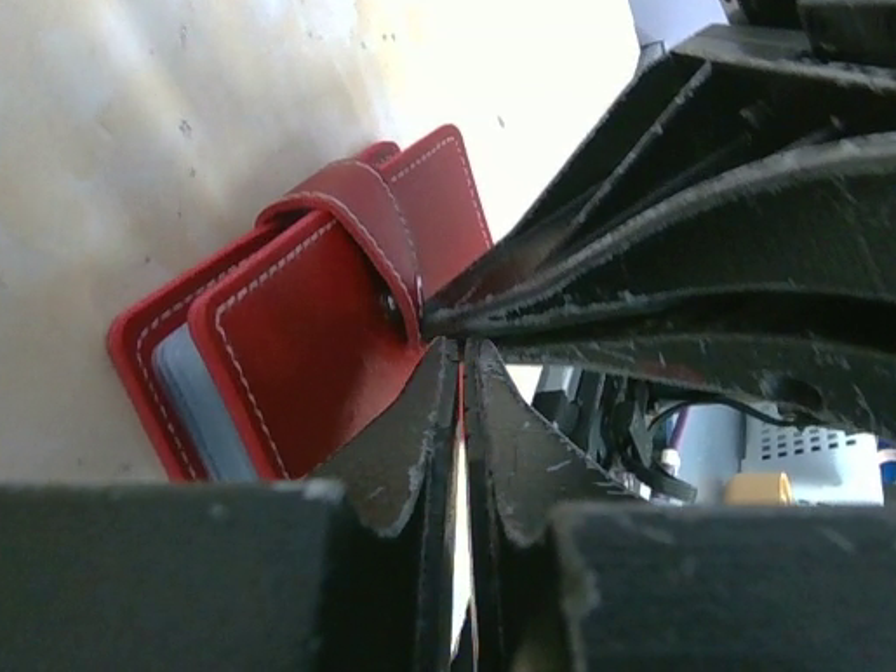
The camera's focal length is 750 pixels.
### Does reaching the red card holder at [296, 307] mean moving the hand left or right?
I'm going with left.

